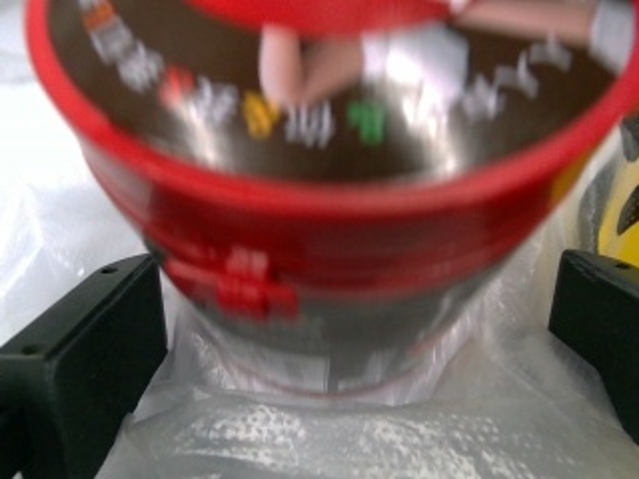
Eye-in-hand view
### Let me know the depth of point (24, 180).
It's 12.3 cm away.

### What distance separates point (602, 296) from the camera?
It's about 7.5 cm away.

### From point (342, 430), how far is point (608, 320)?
~5.1 cm

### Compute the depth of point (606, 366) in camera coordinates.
It's 7.6 cm away.

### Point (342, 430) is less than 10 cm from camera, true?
Yep

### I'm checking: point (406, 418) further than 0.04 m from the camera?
Yep

